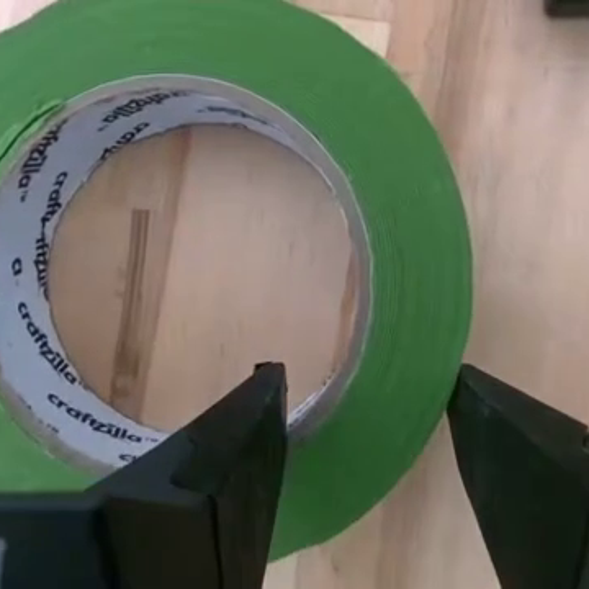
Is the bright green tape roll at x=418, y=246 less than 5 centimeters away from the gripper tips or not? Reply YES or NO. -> YES.
